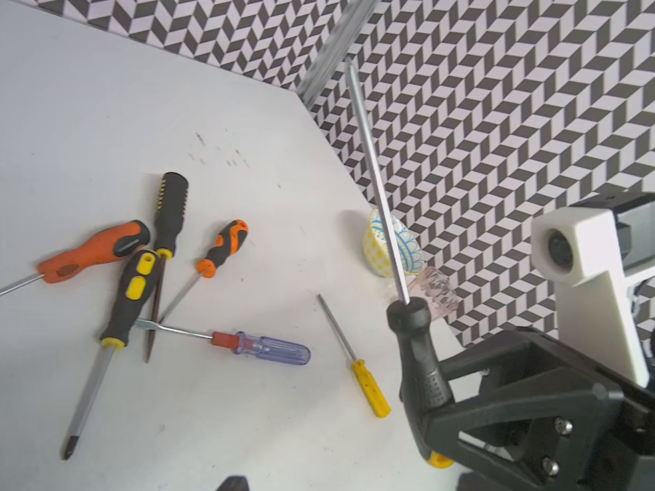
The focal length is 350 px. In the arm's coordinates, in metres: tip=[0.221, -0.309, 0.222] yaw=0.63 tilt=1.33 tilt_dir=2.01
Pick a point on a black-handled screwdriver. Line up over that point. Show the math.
Black-handled screwdriver: pixel (418, 351)
Where the gripper would land: below the picture
Offset right in the picture ≈ 0.057 m
Offset up in the picture ≈ 0.066 m
Picture right, in the arm's axes = (cos(yaw), sin(yaw)) = (cos(0.63), sin(0.63)) = (0.808, 0.589)
Picture up, in the arm's axes = (-sin(yaw), cos(yaw)) = (-0.589, 0.808)
Move = offset right · picture right + offset up · picture up = 0.057 · (0.808, 0.589) + 0.066 · (-0.589, 0.808) = (0.007, 0.087) m
Target = tip + move = (0.221, -0.309) + (0.007, 0.087) = (0.228, -0.222) m
Distance to move = √(0.007² + 0.087²) = 0.087 m
Lined up before the move (within 0.02 m)? 0.087 ≥ 0.02, so no
